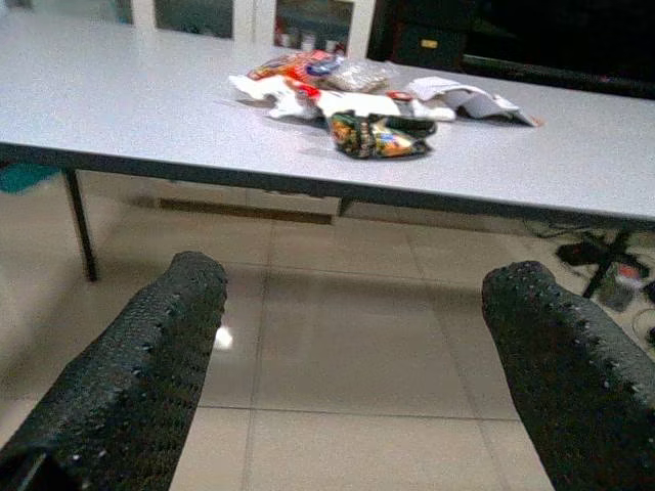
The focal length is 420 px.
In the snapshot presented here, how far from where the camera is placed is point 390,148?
1.396ft

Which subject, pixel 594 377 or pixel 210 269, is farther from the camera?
pixel 210 269

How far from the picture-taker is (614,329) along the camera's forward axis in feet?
0.229

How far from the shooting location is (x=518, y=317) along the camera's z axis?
0.284ft

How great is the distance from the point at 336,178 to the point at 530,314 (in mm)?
305

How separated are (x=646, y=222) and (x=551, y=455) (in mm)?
456

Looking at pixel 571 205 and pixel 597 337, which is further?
pixel 571 205

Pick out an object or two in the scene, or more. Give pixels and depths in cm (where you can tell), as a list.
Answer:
- dark wrapper (376, 138): 42.3 cm
- wrappers (358, 92)

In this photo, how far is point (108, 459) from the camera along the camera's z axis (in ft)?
0.176

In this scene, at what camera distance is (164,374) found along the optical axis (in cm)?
6.6

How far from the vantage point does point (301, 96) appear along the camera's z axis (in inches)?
19.11

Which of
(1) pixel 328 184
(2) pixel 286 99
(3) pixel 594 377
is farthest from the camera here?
(2) pixel 286 99

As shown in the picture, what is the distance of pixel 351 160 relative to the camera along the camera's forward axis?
0.419m

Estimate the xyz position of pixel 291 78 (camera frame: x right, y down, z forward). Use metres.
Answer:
(-0.041, -0.197, 0.512)

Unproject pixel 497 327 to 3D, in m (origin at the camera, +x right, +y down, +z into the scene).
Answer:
(0.040, 0.021, 0.095)

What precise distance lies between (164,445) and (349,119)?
387mm

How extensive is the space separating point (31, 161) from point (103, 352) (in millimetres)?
383

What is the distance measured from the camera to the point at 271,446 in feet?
2.899
